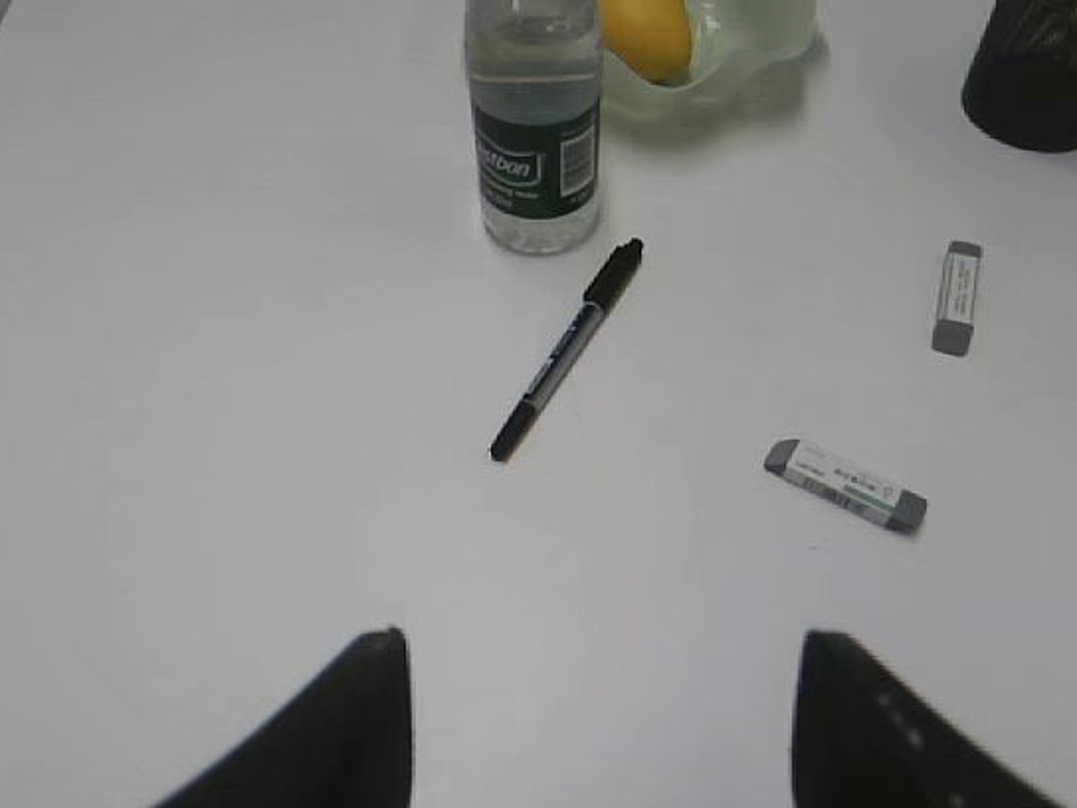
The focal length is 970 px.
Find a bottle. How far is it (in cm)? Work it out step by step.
Position in the image: (533, 139)
Opposite edges: (474, 127), (600, 127)
Size in pixels = 600 - 474 = 126 px
Actual size ≈ 5.6 cm
Depth = focal length * actual size / size in pixels = 970 * 5.6 / 126 = 43.1 cm
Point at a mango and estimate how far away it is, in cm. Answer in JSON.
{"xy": [648, 36], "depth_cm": 51.5}
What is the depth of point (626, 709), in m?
0.35
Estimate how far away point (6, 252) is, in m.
0.47
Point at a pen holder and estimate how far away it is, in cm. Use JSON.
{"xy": [1064, 68], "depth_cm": 48.8}
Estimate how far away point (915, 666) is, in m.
0.36
